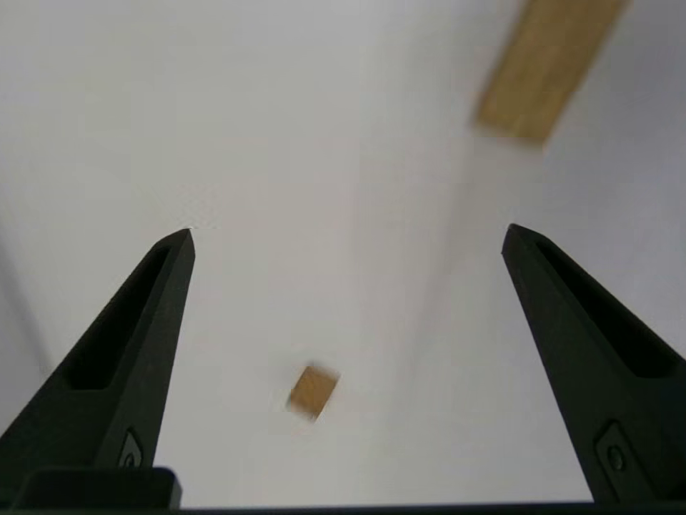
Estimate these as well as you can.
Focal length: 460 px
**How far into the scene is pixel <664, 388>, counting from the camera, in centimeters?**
7.7 centimeters

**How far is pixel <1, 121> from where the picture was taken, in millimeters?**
299 millimeters

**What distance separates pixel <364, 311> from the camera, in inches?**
11.4 inches

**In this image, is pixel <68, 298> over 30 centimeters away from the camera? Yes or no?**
yes

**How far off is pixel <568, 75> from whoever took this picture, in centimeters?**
16.0 centimeters

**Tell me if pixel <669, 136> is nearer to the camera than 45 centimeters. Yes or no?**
yes

